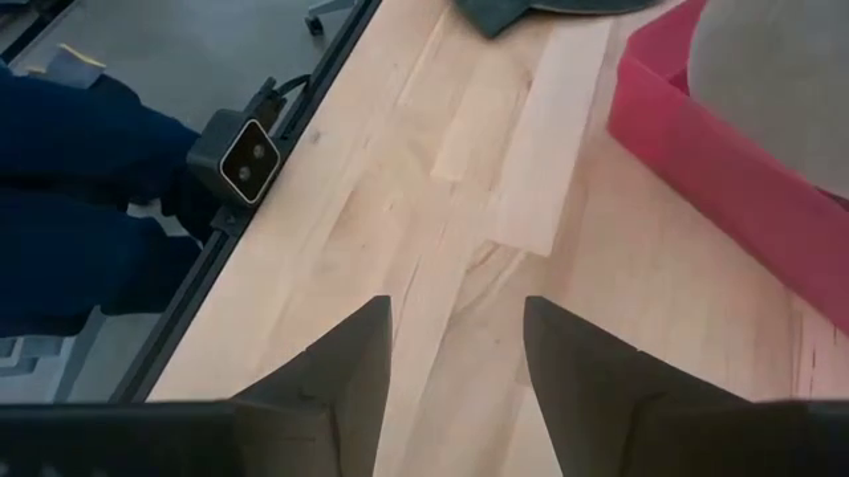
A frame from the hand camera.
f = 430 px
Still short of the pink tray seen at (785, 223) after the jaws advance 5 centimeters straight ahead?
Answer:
yes
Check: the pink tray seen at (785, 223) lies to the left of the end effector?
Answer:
no
